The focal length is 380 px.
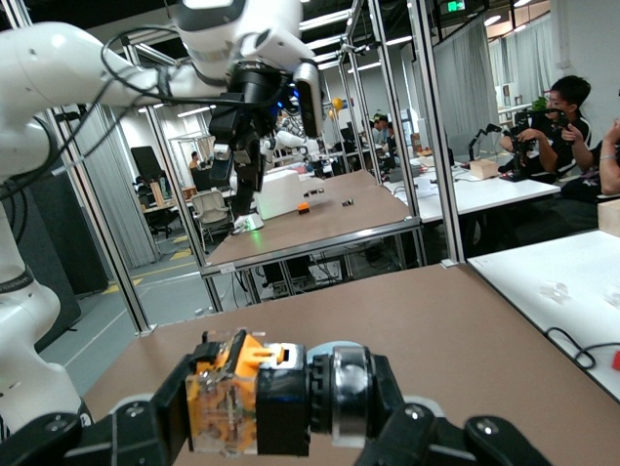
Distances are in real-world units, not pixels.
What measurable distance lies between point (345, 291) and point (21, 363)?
0.889m

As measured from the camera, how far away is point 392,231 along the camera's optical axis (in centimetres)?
188.9

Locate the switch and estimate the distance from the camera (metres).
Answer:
(262, 396), 0.125 metres

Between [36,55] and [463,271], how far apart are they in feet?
3.835

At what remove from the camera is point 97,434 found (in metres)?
0.108

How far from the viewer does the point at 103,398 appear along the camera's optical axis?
1.004 meters

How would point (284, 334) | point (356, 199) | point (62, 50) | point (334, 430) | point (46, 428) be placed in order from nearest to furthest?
point (46, 428)
point (334, 430)
point (62, 50)
point (284, 334)
point (356, 199)

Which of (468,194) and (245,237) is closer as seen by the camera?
(468,194)

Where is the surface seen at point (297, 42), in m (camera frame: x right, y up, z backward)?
(-0.016, 0.236, -0.467)

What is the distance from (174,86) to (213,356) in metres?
0.520

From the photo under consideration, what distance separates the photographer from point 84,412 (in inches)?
28.71

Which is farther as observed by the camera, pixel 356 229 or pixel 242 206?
pixel 356 229

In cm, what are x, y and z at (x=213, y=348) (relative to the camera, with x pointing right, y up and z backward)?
(-3.5, -4.2, -13.7)

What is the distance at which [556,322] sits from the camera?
845 mm

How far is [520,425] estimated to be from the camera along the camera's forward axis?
2.018ft

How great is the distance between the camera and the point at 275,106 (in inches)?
19.22

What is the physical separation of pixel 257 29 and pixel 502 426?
0.487 m

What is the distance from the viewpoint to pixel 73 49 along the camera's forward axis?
1.646 feet
